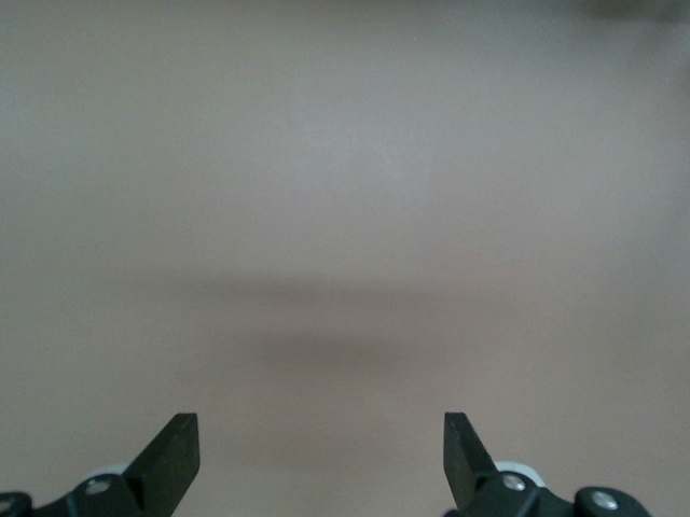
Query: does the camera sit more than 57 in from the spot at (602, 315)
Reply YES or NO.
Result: NO.
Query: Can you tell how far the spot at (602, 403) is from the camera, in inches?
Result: 23.8 in.
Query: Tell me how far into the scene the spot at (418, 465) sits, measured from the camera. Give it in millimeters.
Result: 609 mm.
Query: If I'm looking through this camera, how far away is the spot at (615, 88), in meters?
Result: 0.545 m.
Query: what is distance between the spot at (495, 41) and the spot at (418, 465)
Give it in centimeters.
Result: 59.4 cm.
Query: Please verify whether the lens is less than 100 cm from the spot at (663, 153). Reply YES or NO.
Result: YES.
